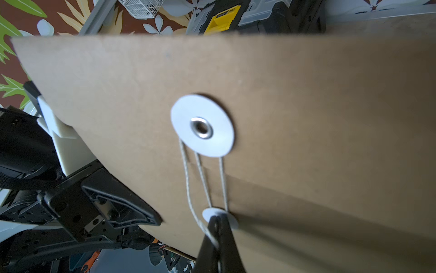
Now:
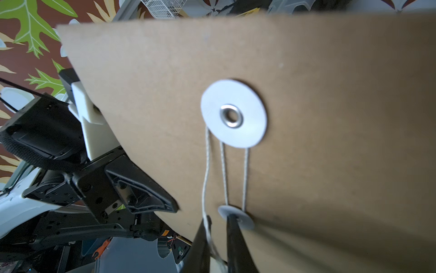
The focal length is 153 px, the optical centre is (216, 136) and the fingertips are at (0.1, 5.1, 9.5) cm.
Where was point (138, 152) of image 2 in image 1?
[114, 167]
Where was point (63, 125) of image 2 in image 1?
[32, 140]
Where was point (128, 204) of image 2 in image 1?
[110, 220]
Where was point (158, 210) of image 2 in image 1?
[142, 223]
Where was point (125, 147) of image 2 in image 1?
[101, 160]
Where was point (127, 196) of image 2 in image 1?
[107, 211]
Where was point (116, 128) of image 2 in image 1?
[89, 142]
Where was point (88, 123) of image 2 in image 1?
[59, 138]
